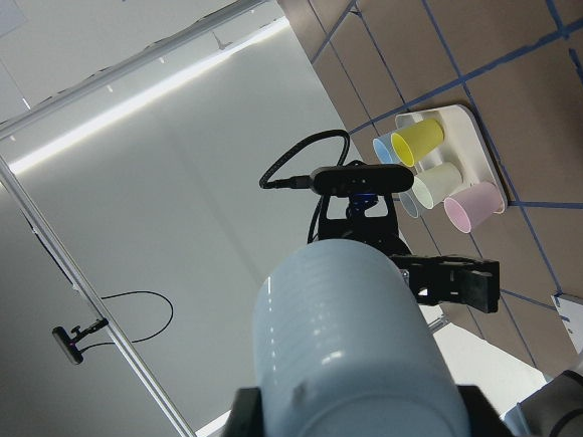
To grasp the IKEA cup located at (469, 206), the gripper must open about 6.4 cm.
